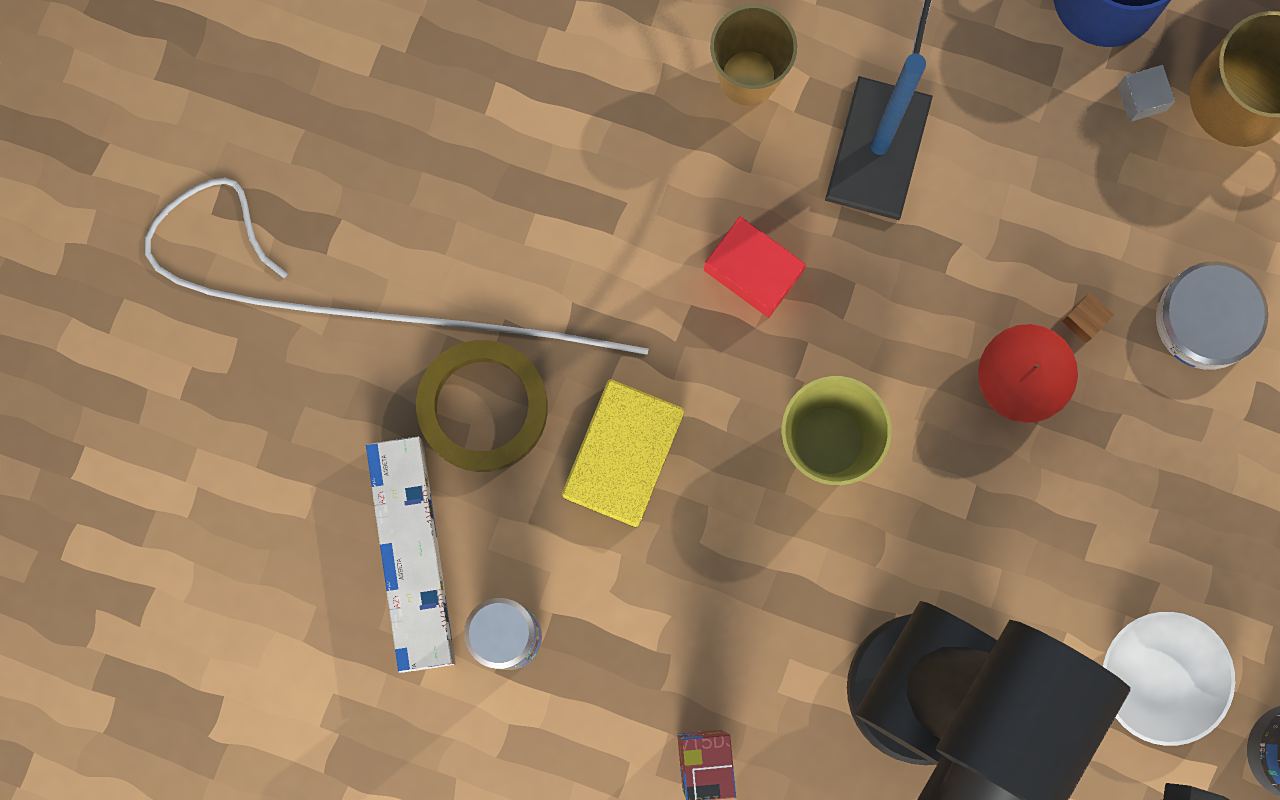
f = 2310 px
Operator: Camera distance of the box at (754, 267)? Round it. Say it as you would aloud.
Robot: one hundred eighty-six centimetres
Operator: Give me the depth of the cup at (752, 52). Round it. Say it as you would aloud.
Robot: one hundred ninety-two centimetres
Operator: depth of the sponge at (623, 453)
Round it. Say it as you would aloud.
Robot: one hundred eighty-six centimetres
Operator: The spot at pixel (510, 775) — depth? Round it. Say it as you would aloud.
Robot: one hundred eighty-five centimetres
Operator: how far the cube at (1146, 93) from the box at (754, 267)
Round it. Say it as you would aloud.
Robot: thirty-five centimetres
